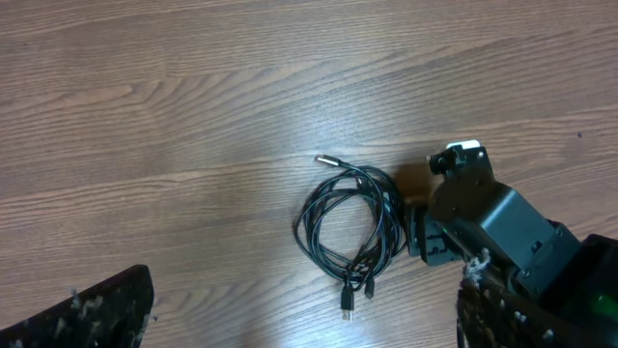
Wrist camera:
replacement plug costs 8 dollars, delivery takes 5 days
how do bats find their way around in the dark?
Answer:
many bats make high-pitched sounds and listen for the echoes.
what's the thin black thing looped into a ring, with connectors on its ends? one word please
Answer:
cable
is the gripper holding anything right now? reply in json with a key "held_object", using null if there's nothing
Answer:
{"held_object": null}
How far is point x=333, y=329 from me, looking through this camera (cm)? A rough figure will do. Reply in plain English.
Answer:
Close to 44 centimetres.
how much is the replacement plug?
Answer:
8 dollars
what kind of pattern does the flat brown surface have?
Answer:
it has a wood grain pattern with darker streaks running across it.
